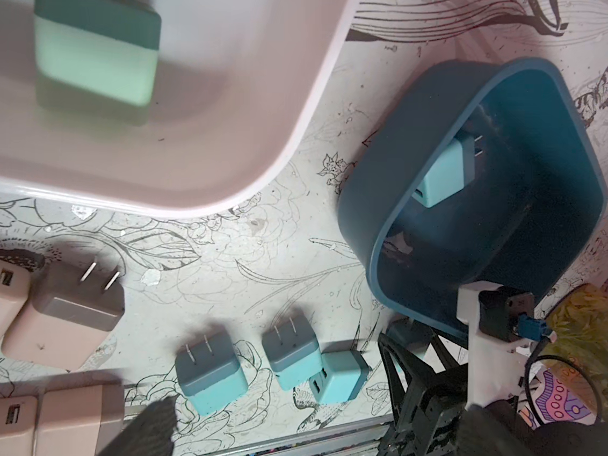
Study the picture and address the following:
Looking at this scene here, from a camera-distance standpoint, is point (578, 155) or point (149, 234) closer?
point (149, 234)

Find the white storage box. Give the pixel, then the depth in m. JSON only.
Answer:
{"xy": [267, 172], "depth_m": 0.153}

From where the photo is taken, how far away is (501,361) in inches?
10.55

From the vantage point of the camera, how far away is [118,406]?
24.3 centimetres

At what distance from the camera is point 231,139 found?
175mm

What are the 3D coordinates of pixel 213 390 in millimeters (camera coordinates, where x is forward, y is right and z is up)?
(263, -64, -108)

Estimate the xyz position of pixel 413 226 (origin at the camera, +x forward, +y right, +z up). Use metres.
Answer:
(0.309, 0.095, 0.001)

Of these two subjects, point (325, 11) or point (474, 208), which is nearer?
point (325, 11)

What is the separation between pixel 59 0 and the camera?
0.129m

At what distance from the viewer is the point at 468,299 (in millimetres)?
283

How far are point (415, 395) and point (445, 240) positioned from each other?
0.433 ft

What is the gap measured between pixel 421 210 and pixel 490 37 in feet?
0.427

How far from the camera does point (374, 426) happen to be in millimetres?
468

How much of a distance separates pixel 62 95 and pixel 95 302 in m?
0.101

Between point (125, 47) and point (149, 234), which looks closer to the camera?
point (125, 47)

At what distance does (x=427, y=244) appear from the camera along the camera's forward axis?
330 millimetres

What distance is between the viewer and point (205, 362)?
0.845 feet

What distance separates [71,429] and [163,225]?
0.130 m
